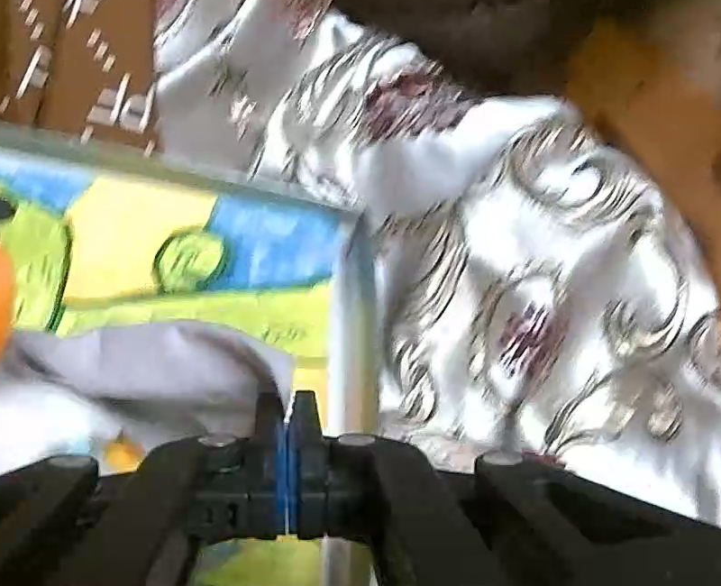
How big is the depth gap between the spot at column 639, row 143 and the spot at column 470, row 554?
Approx. 47.4 cm.
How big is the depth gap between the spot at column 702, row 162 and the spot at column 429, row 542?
Approx. 41.5 cm.
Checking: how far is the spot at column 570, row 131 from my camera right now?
Approx. 55.9 cm.
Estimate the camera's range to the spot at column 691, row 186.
Approx. 49.6 cm.
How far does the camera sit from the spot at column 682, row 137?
Approx. 50.6 cm.
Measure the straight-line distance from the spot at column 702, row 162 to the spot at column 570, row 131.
Approx. 12.3 cm.
